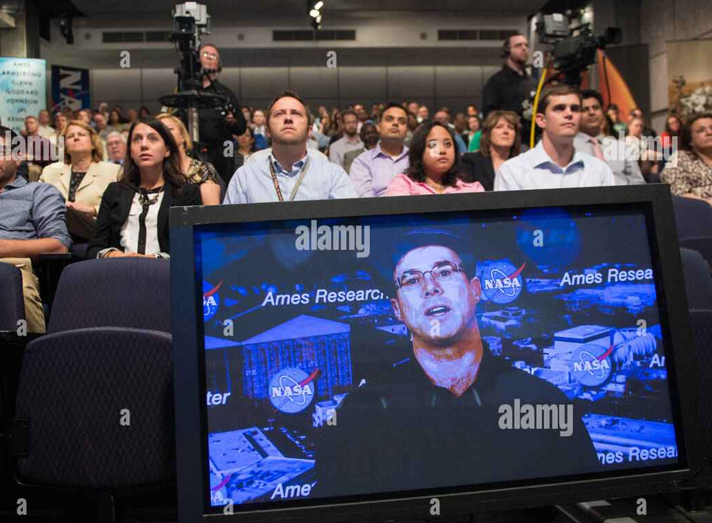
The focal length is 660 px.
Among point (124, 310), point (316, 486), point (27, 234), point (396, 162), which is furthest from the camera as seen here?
point (396, 162)

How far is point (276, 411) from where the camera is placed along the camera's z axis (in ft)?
3.34

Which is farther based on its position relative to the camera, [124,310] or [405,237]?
[124,310]

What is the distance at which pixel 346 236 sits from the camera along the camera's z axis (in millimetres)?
1065

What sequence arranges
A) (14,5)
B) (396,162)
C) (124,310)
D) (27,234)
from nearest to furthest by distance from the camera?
1. (124,310)
2. (27,234)
3. (396,162)
4. (14,5)

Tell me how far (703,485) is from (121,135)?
4.91 metres

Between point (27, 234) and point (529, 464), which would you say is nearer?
point (529, 464)

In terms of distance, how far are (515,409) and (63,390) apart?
101 centimetres

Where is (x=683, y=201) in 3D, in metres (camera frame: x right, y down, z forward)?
(1.42, -0.26, 2.91)

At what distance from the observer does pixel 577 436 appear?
3.49 feet

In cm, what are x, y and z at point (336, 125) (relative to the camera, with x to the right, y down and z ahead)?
(-23, -156, 757)

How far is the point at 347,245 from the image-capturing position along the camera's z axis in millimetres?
1064

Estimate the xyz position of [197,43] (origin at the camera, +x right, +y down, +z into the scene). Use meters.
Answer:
(-0.98, -1.35, 4.06)

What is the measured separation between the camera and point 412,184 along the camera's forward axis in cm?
285

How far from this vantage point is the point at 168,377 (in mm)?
1476

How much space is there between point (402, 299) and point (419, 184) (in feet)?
6.09

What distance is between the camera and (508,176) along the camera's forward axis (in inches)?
111

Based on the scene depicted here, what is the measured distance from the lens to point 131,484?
1.44m

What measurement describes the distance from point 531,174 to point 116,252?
1746mm

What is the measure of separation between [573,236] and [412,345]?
13.2 inches

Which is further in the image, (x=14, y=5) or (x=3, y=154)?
(x=14, y=5)

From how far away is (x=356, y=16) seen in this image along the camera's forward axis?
11661 mm

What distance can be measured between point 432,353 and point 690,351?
440 mm
